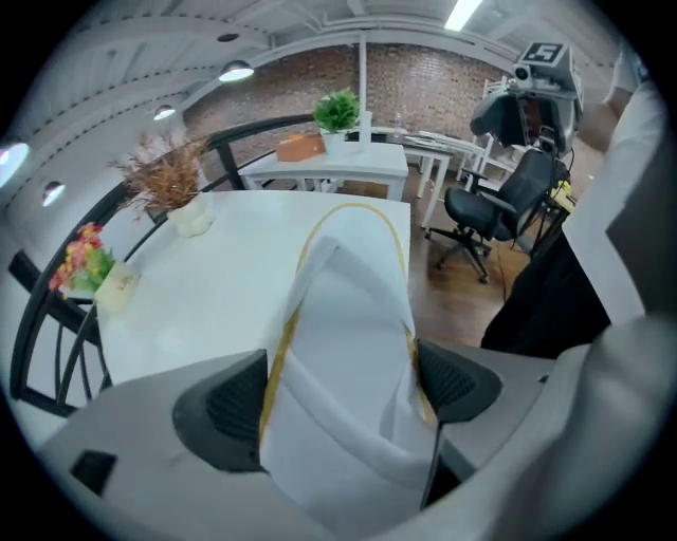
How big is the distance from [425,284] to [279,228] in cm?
116.0

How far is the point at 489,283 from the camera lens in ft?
3.61

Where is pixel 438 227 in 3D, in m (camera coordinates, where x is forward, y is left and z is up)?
(1.562, -1.056, 0.464)

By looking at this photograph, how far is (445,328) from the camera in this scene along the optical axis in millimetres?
938

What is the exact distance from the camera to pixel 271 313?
7.97 inches

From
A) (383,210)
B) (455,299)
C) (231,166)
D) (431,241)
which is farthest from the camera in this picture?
(431,241)

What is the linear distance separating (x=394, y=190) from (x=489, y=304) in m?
1.19

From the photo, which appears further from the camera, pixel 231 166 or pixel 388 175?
pixel 231 166

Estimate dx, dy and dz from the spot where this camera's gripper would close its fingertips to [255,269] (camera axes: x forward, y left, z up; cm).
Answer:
(14.2, 15.5, 5.3)

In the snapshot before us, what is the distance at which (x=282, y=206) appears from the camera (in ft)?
1.25

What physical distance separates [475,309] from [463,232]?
71.1 cm

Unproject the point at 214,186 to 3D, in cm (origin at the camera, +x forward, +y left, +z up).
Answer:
(69.9, 72.0, 47.3)

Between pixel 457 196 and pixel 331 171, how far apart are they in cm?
96.9

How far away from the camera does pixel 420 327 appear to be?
96.3 centimetres

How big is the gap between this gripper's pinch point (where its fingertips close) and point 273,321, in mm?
130

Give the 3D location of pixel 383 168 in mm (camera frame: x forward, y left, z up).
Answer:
(554, -163, 399)

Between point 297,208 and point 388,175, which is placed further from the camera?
point 388,175

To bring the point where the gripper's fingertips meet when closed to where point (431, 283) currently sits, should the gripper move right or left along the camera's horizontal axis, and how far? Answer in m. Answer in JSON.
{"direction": "right", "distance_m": 0.692}

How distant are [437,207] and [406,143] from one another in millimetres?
1210

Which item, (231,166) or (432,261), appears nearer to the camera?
(231,166)

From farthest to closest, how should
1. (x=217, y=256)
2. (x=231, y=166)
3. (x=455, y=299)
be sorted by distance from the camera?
1. (x=455, y=299)
2. (x=231, y=166)
3. (x=217, y=256)

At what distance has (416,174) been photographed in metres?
2.51

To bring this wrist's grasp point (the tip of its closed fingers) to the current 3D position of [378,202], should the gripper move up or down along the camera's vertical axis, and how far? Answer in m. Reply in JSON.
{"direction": "up", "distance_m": 0.219}

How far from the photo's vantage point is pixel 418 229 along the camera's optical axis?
154.3 cm

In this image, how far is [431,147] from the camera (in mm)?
861

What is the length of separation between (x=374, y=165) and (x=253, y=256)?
58.4 cm

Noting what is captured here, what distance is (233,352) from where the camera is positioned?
167 millimetres
